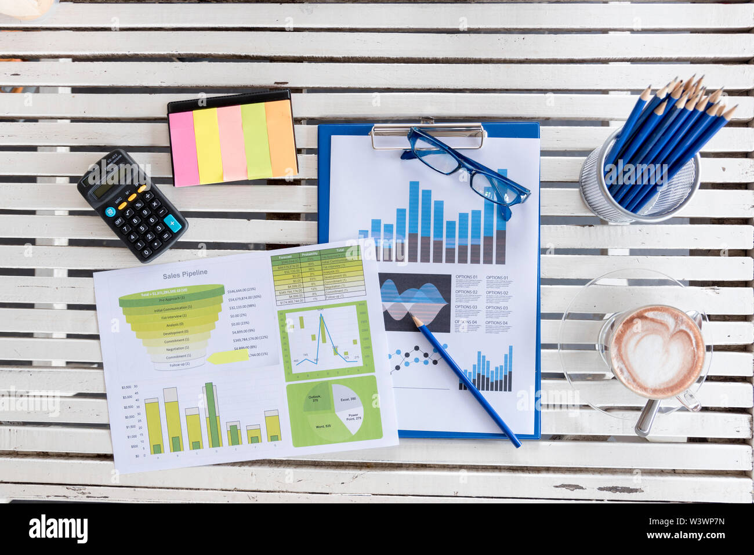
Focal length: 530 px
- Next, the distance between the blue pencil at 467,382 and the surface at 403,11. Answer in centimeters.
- 37.6 cm
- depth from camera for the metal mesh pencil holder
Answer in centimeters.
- 48.4 cm
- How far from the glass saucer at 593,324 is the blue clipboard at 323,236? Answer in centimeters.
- 28.2 cm
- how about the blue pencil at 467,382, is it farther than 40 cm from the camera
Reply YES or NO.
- YES
